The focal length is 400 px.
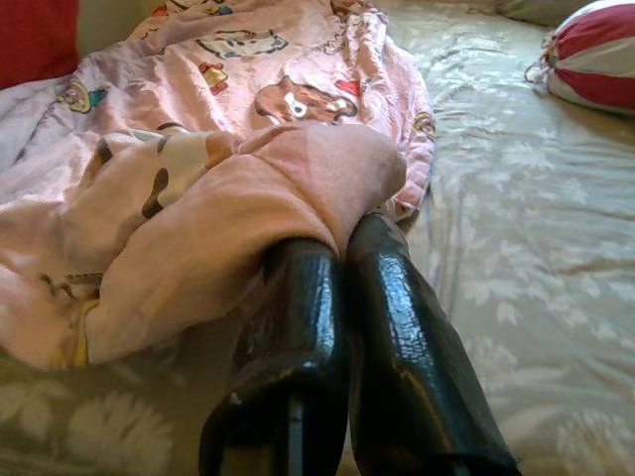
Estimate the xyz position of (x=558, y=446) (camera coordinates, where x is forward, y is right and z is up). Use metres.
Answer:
(0.362, 0.228, -0.196)

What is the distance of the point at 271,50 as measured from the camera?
3.051 ft

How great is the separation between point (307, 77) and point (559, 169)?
516 millimetres

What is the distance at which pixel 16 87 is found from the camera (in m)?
0.668

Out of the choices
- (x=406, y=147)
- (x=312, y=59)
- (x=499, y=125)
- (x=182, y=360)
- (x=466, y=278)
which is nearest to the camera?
(x=182, y=360)

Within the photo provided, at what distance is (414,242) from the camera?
1.743 feet

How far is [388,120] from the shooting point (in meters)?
0.715

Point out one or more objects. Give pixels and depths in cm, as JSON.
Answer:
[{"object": "bed", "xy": [515, 297], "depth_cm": 47.5}]

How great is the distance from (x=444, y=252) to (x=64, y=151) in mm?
553

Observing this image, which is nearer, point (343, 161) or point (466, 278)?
point (343, 161)

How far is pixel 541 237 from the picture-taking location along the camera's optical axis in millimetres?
553

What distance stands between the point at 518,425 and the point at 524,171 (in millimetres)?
449

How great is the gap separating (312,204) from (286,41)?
1.007 m

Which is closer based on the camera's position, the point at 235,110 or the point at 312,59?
the point at 235,110

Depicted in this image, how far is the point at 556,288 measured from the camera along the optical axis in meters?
0.487

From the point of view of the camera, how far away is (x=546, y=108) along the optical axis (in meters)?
0.840

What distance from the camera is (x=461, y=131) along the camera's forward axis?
2.463 feet

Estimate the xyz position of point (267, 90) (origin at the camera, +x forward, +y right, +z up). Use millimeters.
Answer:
(774, -87, 282)
